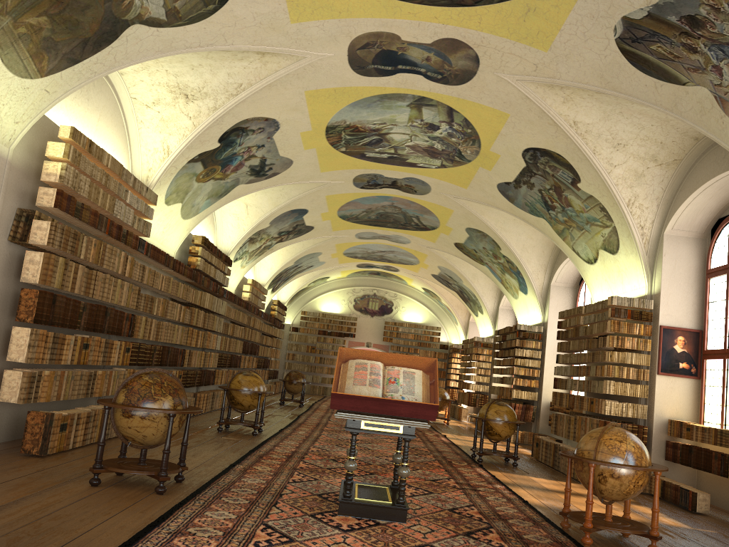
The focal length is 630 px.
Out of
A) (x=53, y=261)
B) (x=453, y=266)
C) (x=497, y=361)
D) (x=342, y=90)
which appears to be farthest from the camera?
(x=453, y=266)

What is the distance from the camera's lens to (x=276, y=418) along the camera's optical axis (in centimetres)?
1897

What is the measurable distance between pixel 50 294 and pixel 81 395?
227cm

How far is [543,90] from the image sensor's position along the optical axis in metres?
11.6

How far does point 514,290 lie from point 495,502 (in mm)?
14814

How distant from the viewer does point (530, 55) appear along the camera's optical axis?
10.6 meters

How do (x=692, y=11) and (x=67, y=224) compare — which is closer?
(x=692, y=11)

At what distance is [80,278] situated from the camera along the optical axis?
10154 millimetres

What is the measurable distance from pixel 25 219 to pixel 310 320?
2845 cm

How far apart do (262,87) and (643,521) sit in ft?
32.8

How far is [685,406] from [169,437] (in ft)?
33.4

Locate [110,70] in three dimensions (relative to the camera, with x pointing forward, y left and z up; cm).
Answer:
(954, 383, 325)

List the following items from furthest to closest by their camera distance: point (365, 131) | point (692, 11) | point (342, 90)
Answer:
point (365, 131)
point (342, 90)
point (692, 11)

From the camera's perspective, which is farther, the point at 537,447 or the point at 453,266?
the point at 453,266

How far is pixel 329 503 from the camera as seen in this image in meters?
7.89

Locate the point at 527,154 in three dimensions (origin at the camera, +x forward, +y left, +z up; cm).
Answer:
(1422, -366, 295)

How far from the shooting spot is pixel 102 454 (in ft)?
24.6

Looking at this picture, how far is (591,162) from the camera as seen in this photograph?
1272 cm

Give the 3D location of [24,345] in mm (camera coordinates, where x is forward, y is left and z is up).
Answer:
(8919, 4803, -833)

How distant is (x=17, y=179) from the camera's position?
9211 millimetres

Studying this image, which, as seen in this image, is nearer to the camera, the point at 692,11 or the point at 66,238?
the point at 692,11

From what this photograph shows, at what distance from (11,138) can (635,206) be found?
37.3ft

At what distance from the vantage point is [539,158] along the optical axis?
14030mm
